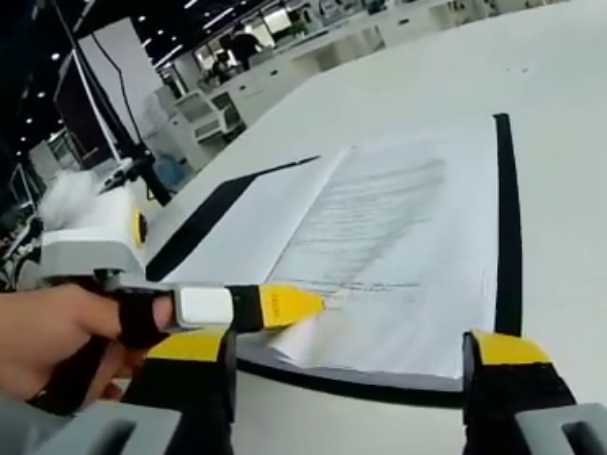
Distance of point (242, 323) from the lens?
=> 19.4 cm
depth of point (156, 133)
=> 387.0 cm
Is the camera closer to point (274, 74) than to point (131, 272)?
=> No
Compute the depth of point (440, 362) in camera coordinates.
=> 15.4 cm
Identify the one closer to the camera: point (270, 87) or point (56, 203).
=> Point (56, 203)
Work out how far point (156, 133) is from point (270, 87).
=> 198.2 cm
